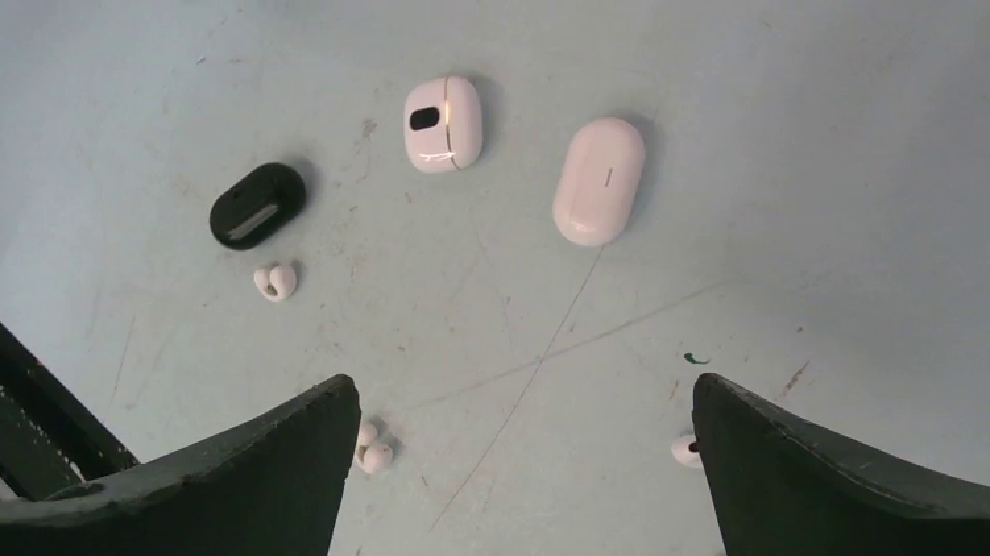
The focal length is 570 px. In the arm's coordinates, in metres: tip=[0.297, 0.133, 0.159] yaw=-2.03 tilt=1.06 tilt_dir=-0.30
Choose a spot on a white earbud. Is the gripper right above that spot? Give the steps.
White earbud: at (274, 279)
Spot straight below the gripper: (608, 392)
Error right in the image ≈ -0.196 m
Error up in the image ≈ 0.070 m
Image right, in the arm's axes = (cos(yaw), sin(yaw)) = (cos(-2.03), sin(-2.03)) = (-0.443, -0.896)
Image up, in the arm's axes = (-sin(yaw), cos(yaw)) = (0.896, -0.443)
Move = error right × image right + error up × image up = -0.196 × (-0.443, -0.896) + 0.070 × (0.896, -0.443) = (0.150, 0.145) m
Target = tip + move = (0.297, 0.133) + (0.150, 0.145) = (0.447, 0.278) m
Length of the move = √(0.150² + 0.145²) = 0.209 m
Lined up (within 0.02 m)? 0.209 ≥ 0.02, so no
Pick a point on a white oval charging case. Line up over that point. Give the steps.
White oval charging case: at (604, 164)
Spot straight below the gripper: (608, 392)
Error right in the image ≈ 0.005 m
Error up in the image ≈ 0.113 m
Image right, in the arm's axes = (cos(yaw), sin(yaw)) = (cos(-2.03), sin(-2.03)) = (-0.443, -0.896)
Image up, in the arm's axes = (-sin(yaw), cos(yaw)) = (0.896, -0.443)
Move = error right × image right + error up × image up = 0.005 × (-0.443, -0.896) + 0.113 × (0.896, -0.443) = (0.099, -0.055) m
Target = tip + move = (0.297, 0.133) + (0.099, -0.055) = (0.396, 0.078) m
Length of the move = √(0.099² + (-0.055)²) = 0.113 m
Already lined up (within 0.02 m)? 0.113 ≥ 0.02, so no
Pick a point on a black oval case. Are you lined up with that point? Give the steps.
Black oval case: at (262, 200)
Spot straight below the gripper: (608, 392)
Error right in the image ≈ -0.199 m
Error up in the image ≈ 0.117 m
Image right, in the arm's axes = (cos(yaw), sin(yaw)) = (cos(-2.03), sin(-2.03)) = (-0.443, -0.896)
Image up, in the arm's axes = (-sin(yaw), cos(yaw)) = (0.896, -0.443)
Move = error right × image right + error up × image up = -0.199 × (-0.443, -0.896) + 0.117 × (0.896, -0.443) = (0.193, 0.126) m
Target = tip + move = (0.297, 0.133) + (0.193, 0.126) = (0.490, 0.259) m
Length of the move = √(0.193² + 0.126²) = 0.230 m
Lined up (within 0.02 m)? 0.230 ≥ 0.02, so no
